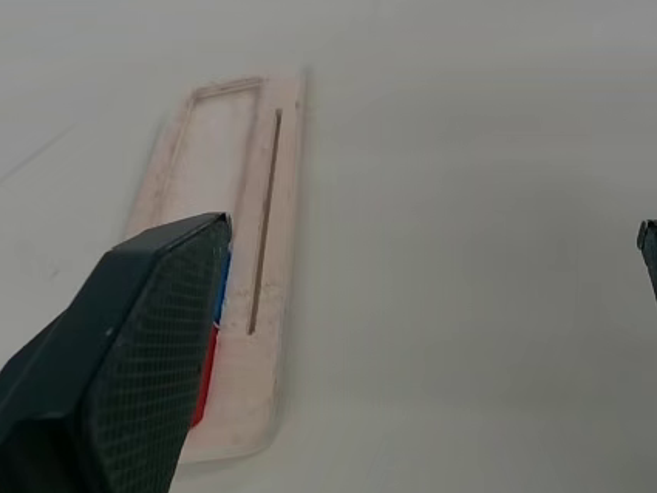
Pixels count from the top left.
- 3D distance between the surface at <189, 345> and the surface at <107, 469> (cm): 2.3
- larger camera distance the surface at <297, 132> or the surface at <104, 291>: surface at <297, 132>
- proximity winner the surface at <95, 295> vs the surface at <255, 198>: surface at <95, 295>
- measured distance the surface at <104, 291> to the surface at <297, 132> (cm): 19.7
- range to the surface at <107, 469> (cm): 6.5
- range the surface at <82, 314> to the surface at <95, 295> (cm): 0.3
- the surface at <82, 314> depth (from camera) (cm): 6.9
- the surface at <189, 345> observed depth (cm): 8.6
